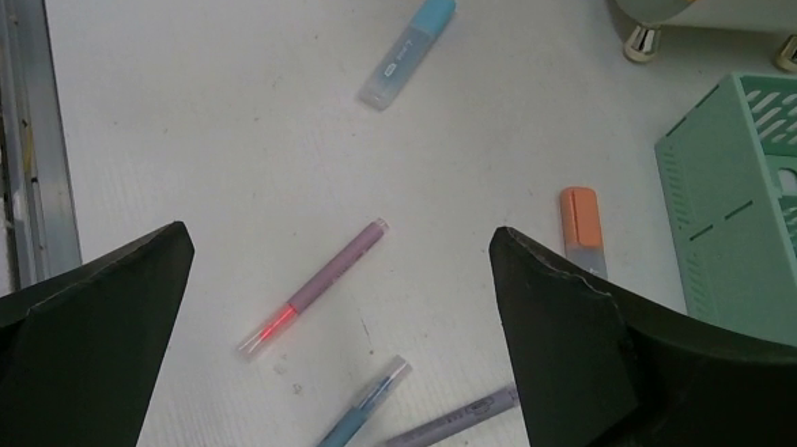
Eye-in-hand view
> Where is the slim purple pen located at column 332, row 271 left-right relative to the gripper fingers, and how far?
It's 1.3 cm to the left.
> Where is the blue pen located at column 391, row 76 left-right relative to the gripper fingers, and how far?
It's 2.6 cm to the right.
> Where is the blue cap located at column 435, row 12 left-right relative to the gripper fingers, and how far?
It's 6.3 cm to the right.
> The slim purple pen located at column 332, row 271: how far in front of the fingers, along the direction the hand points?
8.6 cm along the approach axis.
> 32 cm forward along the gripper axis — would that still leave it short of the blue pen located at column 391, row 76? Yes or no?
No
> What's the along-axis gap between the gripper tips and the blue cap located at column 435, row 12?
29.0 cm along the approach axis.
